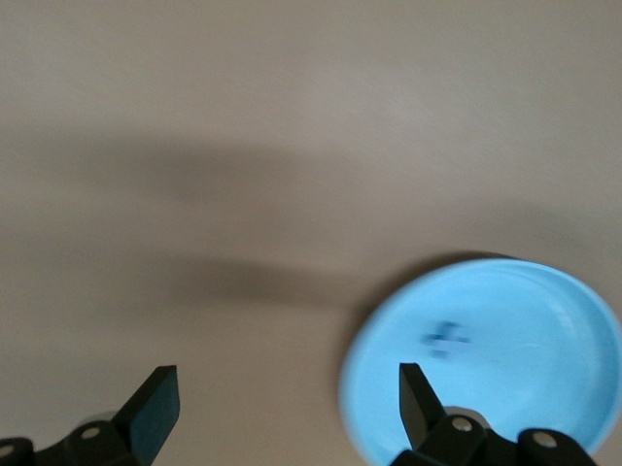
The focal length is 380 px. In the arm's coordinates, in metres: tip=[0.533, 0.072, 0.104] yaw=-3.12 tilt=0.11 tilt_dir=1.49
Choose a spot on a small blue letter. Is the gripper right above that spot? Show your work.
Small blue letter: at (446, 340)
Spot straight below the gripper: (298, 284)
Offset right in the picture ≈ 0.108 m
Offset up in the picture ≈ -0.043 m
Picture right, in the arm's axes = (cos(yaw), sin(yaw)) = (cos(-3.12), sin(-3.12)) = (-1.000, -0.022)
Picture up, in the arm's axes = (-sin(yaw), cos(yaw)) = (0.022, -1.000)
Move = offset right * picture right + offset up * picture up = 0.108 * (-1.000, -0.022) + (-0.043) * (0.022, -1.000) = (-0.109, 0.041) m
Target = tip + move = (0.533, 0.072) + (-0.109, 0.041) = (0.424, 0.113) m
Length of the move = sqrt((-0.109)^2 + 0.041^2) = 0.116 m
Lined up (within 0.02 m)? 0.116 >= 0.02, so no
